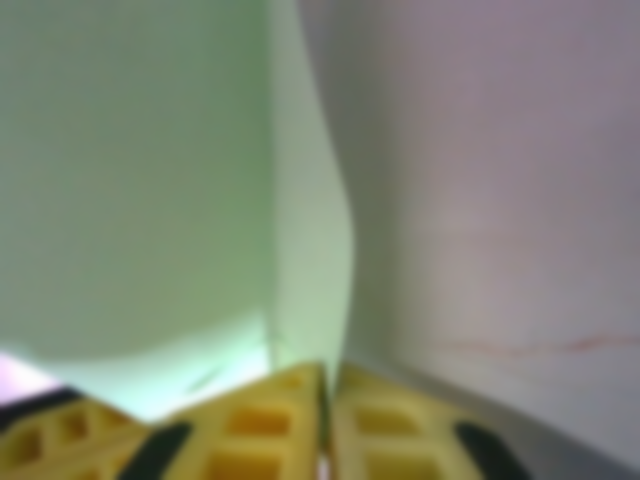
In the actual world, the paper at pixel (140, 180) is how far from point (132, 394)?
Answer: 0.066 meters
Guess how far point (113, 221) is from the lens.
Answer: 0.104 meters
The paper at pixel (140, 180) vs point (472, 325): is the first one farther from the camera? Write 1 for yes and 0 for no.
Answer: 1
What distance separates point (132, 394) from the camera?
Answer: 0.120 meters
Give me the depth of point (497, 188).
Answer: 0.061 meters
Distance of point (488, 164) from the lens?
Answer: 0.060 meters
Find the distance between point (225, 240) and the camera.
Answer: 0.113 meters
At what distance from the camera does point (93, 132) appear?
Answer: 0.096 meters
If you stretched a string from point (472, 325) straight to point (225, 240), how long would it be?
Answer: 0.070 meters
